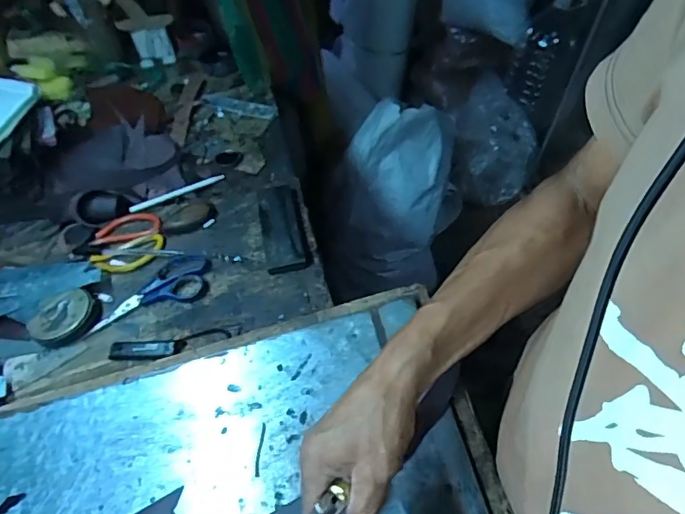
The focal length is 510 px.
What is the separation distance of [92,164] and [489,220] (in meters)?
1.240

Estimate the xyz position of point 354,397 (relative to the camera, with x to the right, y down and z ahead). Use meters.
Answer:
(0.009, 0.100, 0.360)

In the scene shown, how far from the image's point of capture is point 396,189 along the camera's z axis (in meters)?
1.279

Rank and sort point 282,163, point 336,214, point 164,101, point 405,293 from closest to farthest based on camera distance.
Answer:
1. point 405,293
2. point 282,163
3. point 164,101
4. point 336,214

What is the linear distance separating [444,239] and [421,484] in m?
1.275

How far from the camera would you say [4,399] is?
0.603m

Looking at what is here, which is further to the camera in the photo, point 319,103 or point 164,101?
point 319,103

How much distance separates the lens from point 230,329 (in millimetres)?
624

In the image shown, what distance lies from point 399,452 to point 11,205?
69.5 centimetres

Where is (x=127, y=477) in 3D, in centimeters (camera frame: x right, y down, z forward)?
(-21.1, 21.7, 51.8)

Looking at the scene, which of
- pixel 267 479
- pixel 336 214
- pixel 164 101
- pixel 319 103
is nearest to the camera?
pixel 267 479

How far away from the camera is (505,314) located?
1.287 ft

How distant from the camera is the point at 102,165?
82.7 centimetres

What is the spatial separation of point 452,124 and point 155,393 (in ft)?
3.883

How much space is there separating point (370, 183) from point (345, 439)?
0.978m

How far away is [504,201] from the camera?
1658mm

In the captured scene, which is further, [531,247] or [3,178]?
[3,178]

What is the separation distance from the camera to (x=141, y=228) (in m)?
0.734

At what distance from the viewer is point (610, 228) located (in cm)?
28.8

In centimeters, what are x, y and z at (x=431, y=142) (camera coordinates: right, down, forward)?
(22.3, -28.4, 124.3)

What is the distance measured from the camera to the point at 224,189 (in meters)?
0.790

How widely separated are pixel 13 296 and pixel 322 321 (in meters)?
0.413

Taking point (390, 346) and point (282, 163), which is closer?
point (390, 346)
